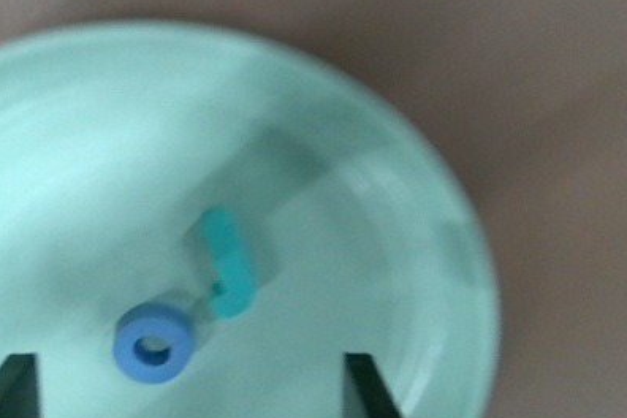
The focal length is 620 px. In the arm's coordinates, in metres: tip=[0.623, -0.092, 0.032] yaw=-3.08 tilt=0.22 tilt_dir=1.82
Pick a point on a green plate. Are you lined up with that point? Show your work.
Green plate: at (22, 200)
Spot straight below the gripper: (192, 315)
Error right in the picture ~ -0.048 m
Error up in the picture ~ 0.040 m
Picture right, in the arm's axes = (cos(yaw), sin(yaw)) = (cos(-3.08), sin(-3.08)) = (-0.998, -0.062)
Picture up, in the arm's axes = (-sin(yaw), cos(yaw)) = (0.062, -0.998)
Move = error right * picture right + error up * picture up = -0.048 * (-0.998, -0.062) + 0.040 * (0.062, -0.998) = (0.050, -0.037) m
New position = tip + move = (0.623, -0.092) + (0.050, -0.037) = (0.673, -0.129) m
Length of the move = sqrt(0.050**2 + (-0.037)**2) = 0.062 m
Lined up (within 0.02 m)? 0.062 >= 0.02, so no
